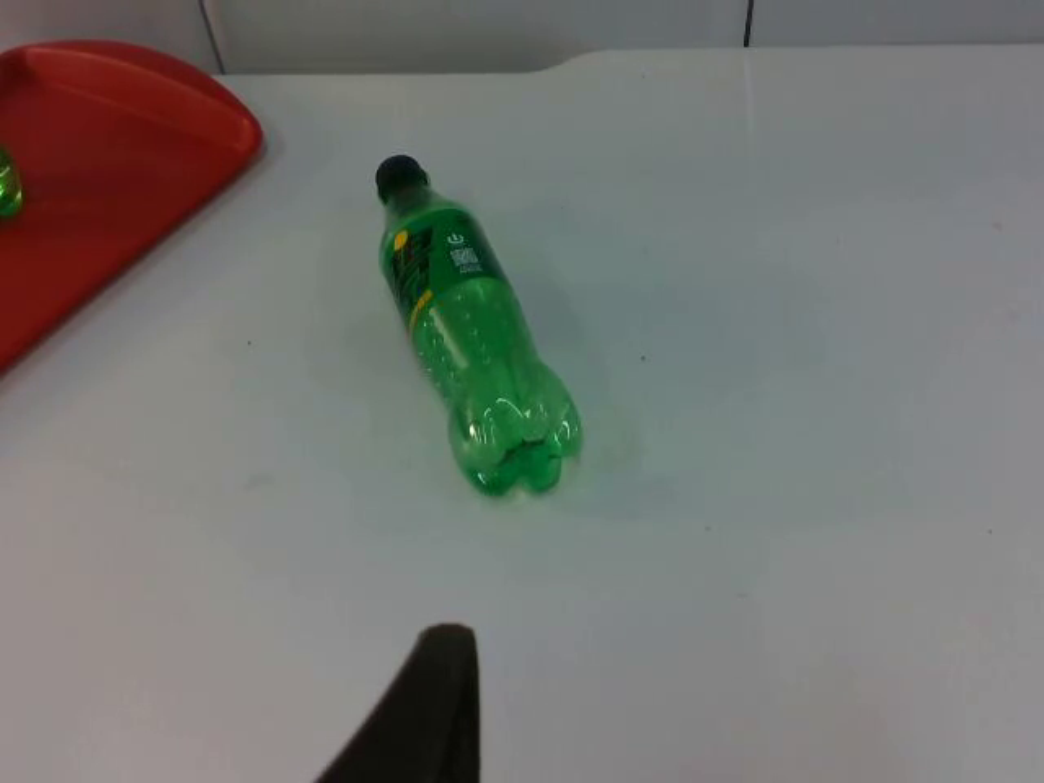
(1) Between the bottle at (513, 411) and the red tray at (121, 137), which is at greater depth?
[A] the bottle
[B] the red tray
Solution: B
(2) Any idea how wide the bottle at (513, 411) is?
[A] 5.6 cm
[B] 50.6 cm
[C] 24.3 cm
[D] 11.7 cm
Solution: A
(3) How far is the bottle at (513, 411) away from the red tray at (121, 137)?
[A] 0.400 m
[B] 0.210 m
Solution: A
